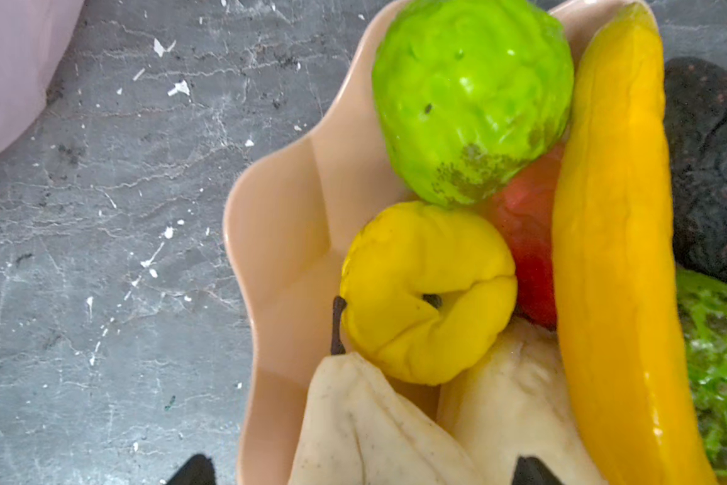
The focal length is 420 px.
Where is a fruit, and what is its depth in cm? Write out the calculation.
Pixel: (429, 288)
Edge pixels: (340, 277), (512, 310)
Size in pixels = sqrt((512 - 340)**2 + (310 - 277)**2) = 175 px
Real size ~ 6.3 cm
Depth = focal length * real size / size in pixels = 420 * 6.3 / 175 = 15.1 cm
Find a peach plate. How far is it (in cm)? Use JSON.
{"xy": [272, 222], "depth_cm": 16.3}
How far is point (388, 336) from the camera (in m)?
0.146
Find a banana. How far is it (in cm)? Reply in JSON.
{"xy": [621, 260], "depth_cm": 12.6}
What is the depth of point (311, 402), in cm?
13.9
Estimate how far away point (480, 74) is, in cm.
13.0
